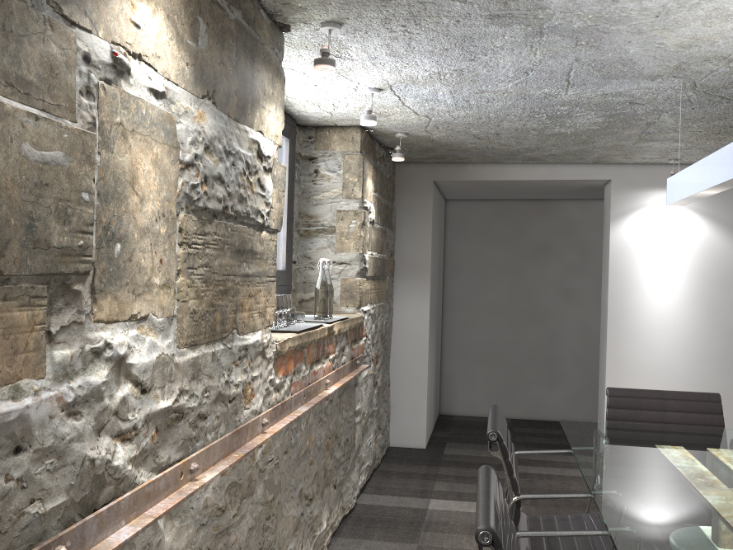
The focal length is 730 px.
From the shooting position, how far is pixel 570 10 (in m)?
2.27

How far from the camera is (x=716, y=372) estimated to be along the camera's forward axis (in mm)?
5124

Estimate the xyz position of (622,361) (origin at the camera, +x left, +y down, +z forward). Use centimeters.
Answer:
(-185, 63, 524)

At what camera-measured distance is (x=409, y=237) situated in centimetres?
551

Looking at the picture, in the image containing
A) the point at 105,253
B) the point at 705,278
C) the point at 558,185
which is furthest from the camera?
the point at 558,185

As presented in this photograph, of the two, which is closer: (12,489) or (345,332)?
(12,489)

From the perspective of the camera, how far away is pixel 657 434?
2848 mm

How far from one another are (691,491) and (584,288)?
467 cm

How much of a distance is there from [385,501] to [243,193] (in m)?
2.60

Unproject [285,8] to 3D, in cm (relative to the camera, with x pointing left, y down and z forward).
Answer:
(26, -85, 235)

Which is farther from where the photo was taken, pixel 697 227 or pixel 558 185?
pixel 558 185

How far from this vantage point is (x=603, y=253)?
5515 millimetres

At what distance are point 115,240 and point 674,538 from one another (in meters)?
1.42

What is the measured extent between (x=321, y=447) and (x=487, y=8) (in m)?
1.99

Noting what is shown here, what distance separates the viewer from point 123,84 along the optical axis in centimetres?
149

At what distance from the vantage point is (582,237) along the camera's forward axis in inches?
260

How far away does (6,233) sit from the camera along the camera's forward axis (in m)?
1.14

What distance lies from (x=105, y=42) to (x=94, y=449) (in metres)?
0.78

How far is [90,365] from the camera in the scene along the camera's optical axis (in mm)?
1380

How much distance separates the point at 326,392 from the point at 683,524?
5.46 ft

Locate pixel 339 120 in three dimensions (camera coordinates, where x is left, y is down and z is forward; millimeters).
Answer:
(151, -857, 4068)

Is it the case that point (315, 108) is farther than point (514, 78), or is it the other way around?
point (315, 108)

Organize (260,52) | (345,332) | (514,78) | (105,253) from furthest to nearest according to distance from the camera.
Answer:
1. (345,332)
2. (514,78)
3. (260,52)
4. (105,253)
